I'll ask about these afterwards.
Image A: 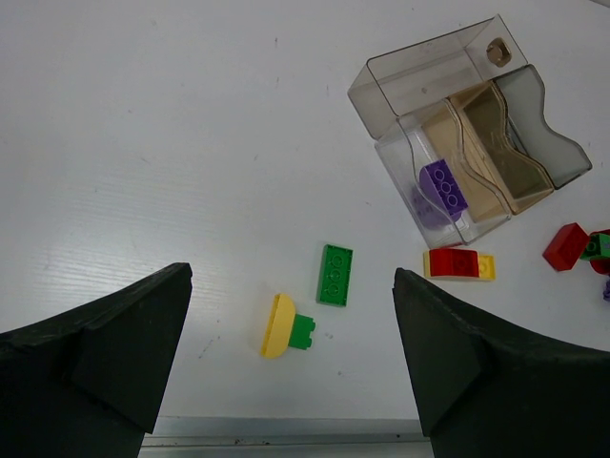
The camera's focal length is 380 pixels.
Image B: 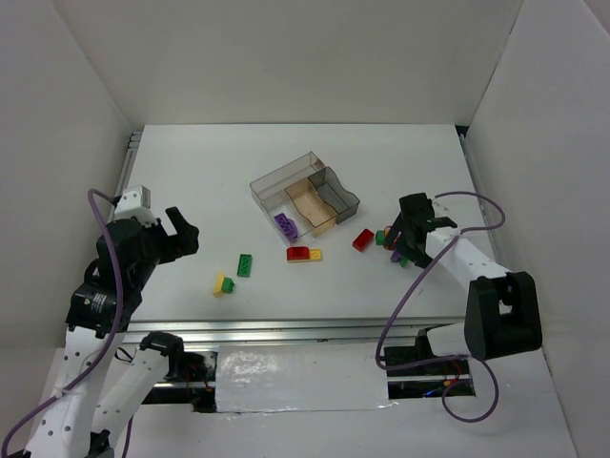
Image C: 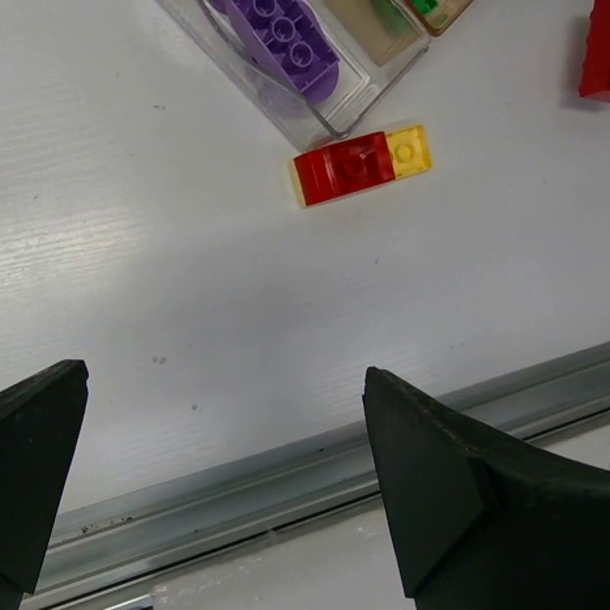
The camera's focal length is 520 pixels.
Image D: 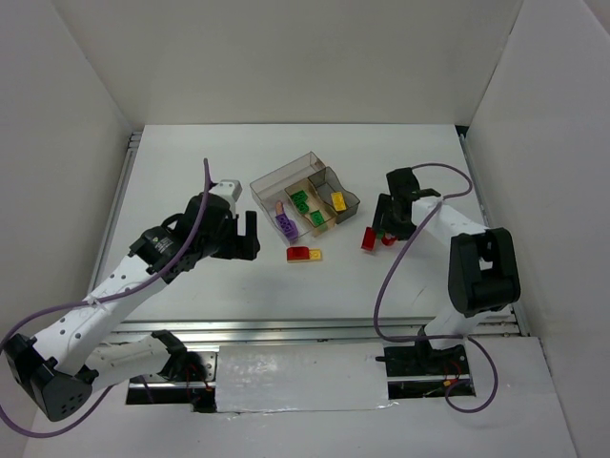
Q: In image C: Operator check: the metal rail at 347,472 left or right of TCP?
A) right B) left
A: A)
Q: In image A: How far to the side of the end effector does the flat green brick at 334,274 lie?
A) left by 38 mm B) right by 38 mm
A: B)
